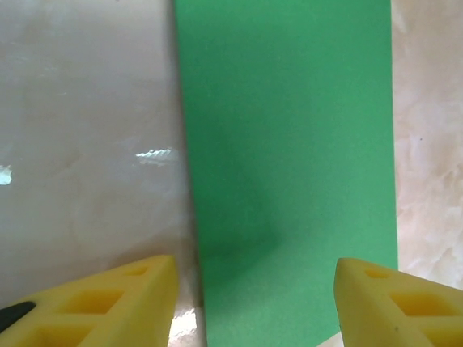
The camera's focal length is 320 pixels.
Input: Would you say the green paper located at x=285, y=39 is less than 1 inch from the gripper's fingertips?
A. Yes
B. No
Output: B.
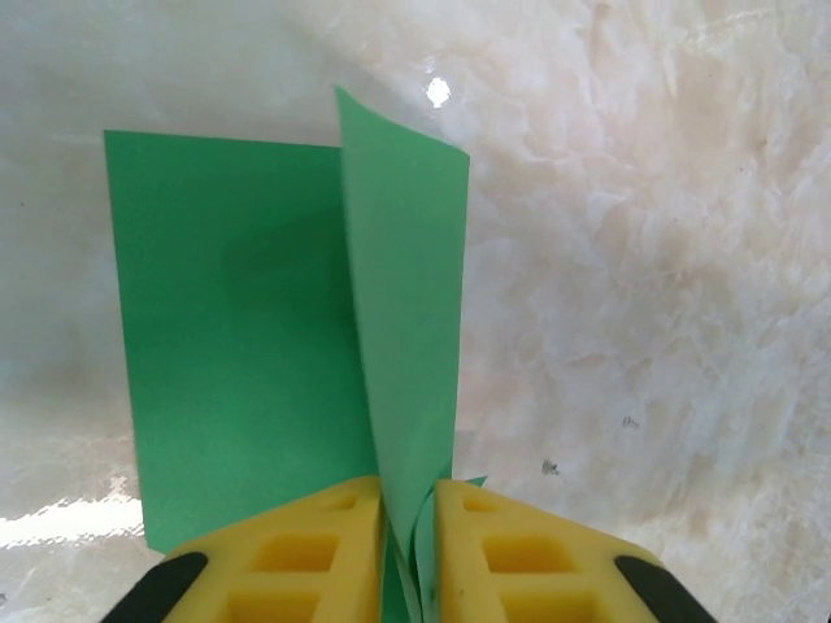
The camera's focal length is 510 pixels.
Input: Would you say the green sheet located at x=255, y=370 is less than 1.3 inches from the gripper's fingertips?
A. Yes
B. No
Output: B.
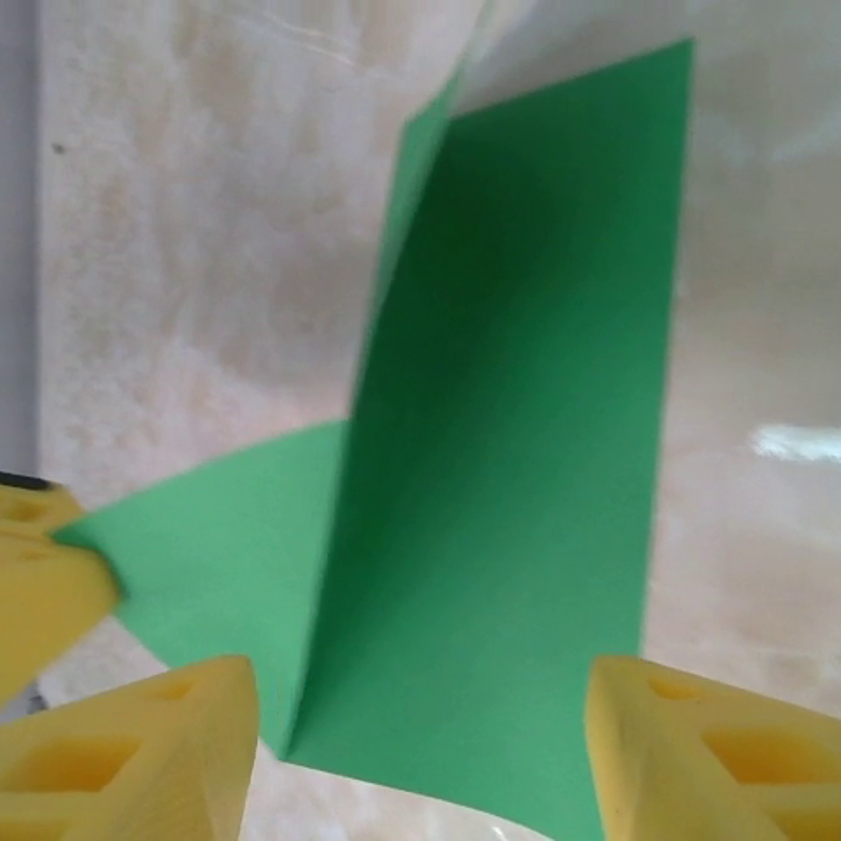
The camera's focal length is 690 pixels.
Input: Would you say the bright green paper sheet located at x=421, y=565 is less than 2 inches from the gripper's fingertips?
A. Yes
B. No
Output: B.
